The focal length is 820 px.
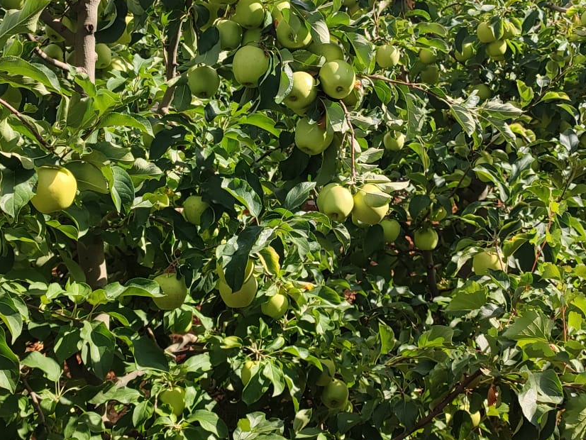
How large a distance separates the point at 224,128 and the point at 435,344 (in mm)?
665

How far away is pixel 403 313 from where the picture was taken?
8.46 ft

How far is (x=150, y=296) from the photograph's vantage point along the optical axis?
1.87 metres

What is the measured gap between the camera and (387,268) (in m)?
2.60

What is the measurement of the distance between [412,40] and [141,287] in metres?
1.24

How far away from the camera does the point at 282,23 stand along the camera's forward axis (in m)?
1.62

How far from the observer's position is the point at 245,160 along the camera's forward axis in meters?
1.99

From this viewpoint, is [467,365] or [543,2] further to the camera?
[543,2]

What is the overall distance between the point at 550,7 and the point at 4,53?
99.7 inches

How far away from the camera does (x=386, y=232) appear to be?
6.78ft

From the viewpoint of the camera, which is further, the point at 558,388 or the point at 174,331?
the point at 174,331

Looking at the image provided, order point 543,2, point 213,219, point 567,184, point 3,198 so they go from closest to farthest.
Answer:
point 3,198, point 213,219, point 567,184, point 543,2

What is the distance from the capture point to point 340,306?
2046 millimetres

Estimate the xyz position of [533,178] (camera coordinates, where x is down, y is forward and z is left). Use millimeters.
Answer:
(-119, 2295, -671)

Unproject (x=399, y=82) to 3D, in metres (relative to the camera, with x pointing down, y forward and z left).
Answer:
(-0.35, 2.03, -0.27)

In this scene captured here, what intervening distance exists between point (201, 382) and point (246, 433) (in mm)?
264

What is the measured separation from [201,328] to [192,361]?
0.28 m

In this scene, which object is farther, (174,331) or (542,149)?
(542,149)

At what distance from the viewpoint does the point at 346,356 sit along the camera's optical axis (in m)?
2.08

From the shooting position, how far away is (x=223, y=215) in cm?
193

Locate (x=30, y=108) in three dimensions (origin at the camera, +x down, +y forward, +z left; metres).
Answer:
(-0.29, 2.06, 0.67)

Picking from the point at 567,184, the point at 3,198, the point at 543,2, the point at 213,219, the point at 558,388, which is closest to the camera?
the point at 3,198

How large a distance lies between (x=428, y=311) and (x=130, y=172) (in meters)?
1.19
